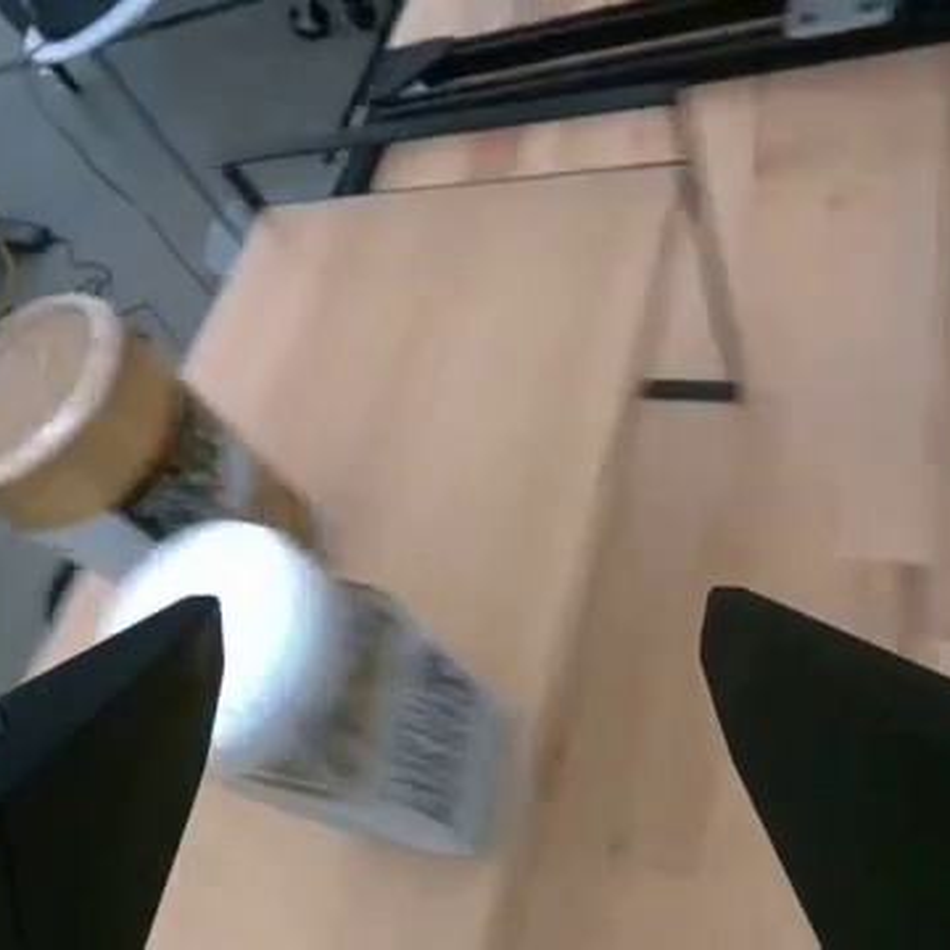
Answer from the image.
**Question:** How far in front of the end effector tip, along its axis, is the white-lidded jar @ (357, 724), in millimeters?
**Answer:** 38

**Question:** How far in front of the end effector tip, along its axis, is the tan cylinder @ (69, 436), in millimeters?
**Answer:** 89

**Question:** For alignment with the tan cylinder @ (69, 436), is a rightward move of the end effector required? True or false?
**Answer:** false

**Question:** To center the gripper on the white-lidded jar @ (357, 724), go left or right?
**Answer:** left

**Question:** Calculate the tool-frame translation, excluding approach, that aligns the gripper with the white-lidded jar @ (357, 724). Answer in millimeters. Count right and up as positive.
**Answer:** (-18, -41)

